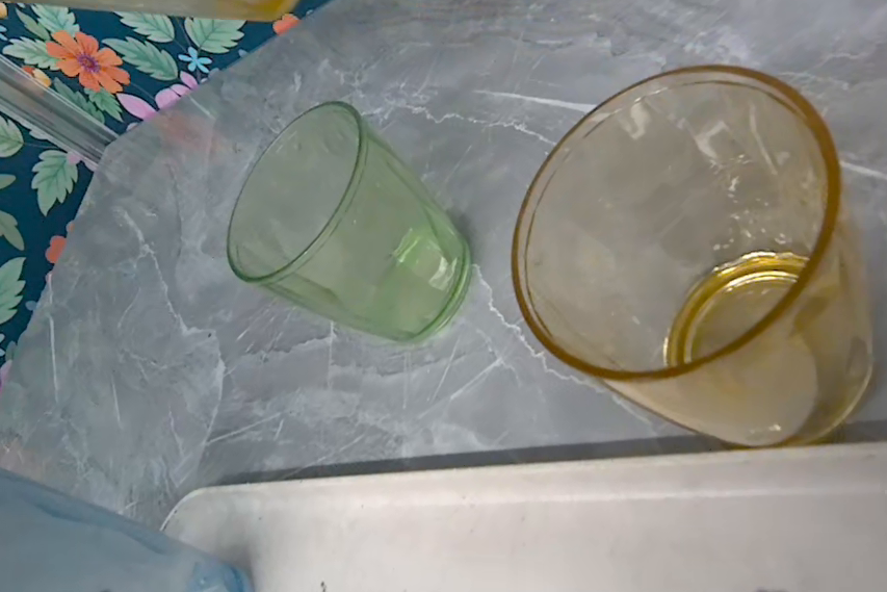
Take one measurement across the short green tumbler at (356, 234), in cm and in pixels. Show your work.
Real size ~ 7.3 cm
Edges: (288, 299), (417, 177)
Size in the image = sqrt((417 - 288)**2 + (299 - 177)**2) = 178 px
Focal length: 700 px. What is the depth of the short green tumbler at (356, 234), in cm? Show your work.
Depth = focal length * real size / size in the image = 700 * 7.3 / 178 = 28.7 cm
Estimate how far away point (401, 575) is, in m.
0.28
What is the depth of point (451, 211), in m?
0.37
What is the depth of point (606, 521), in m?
0.24
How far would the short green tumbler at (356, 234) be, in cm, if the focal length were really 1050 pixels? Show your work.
Depth = focal length * real size / size in the image = 1050 * 7.3 / 178 = 43.1 cm
